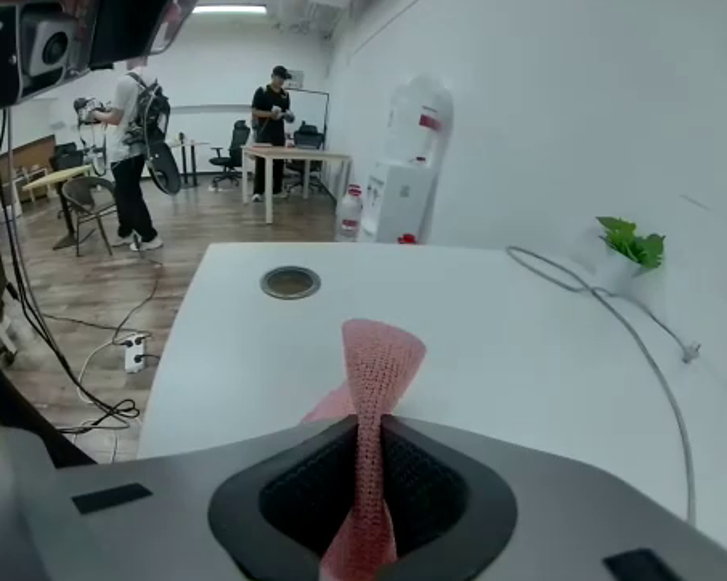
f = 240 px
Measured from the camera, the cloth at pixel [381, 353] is 11.8 cm away.
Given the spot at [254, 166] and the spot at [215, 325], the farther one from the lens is the spot at [254, 166].
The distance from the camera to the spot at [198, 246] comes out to 198.9 cm.
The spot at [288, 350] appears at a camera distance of 19.6 cm.
